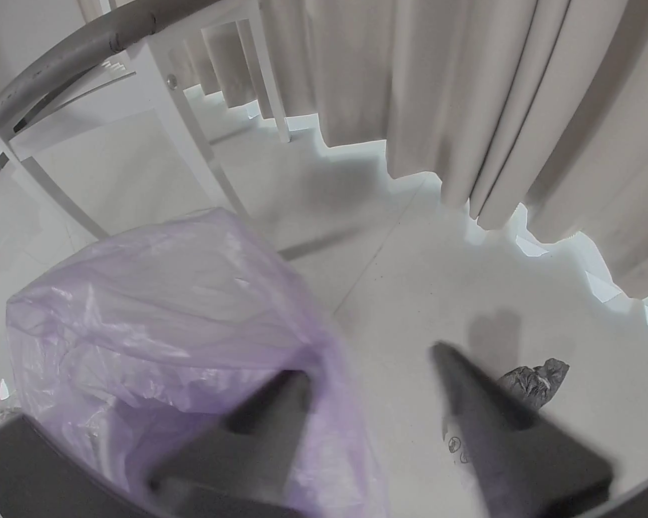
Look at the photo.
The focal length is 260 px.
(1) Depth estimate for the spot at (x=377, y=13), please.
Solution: about 0.333 m
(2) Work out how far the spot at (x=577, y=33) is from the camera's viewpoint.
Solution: about 0.122 m
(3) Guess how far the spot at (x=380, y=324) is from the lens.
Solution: about 0.442 m
